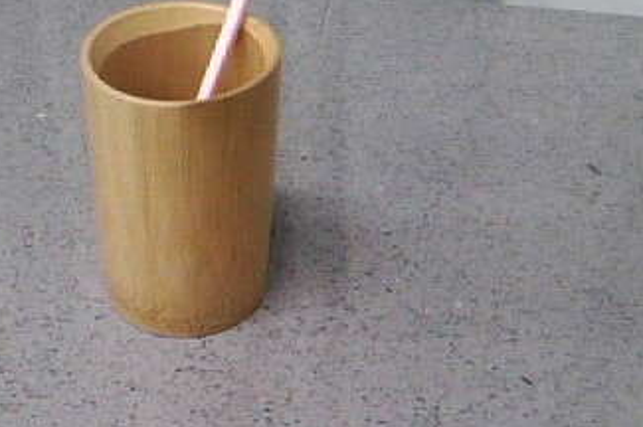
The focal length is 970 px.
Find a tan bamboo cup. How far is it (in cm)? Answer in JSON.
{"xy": [184, 165], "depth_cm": 37.7}
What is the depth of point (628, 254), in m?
0.499
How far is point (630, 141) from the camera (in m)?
0.572
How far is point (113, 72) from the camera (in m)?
0.406
